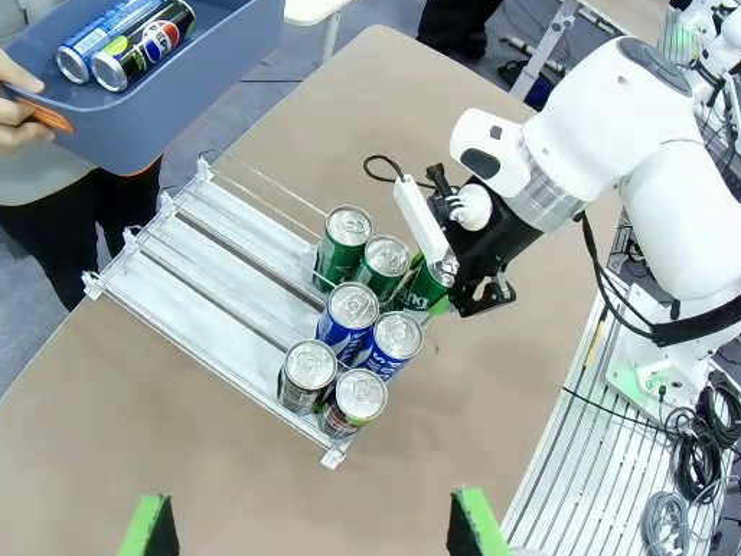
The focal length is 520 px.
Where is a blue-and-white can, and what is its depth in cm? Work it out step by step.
Pixel: (351, 313)
Endpoints: (326, 308), (367, 331)
Size in the image = sqrt((367 - 326)**2 + (331 - 308)**2) = 47 px
Actual size ~ 4.7 cm
Distance = focal length * actual size / size in the image = 520 * 4.7 / 47 = 52.0 cm
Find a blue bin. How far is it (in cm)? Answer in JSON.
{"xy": [117, 130], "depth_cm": 39.5}
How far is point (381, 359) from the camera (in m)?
0.516
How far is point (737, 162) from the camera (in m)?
1.277
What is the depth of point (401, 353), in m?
0.500
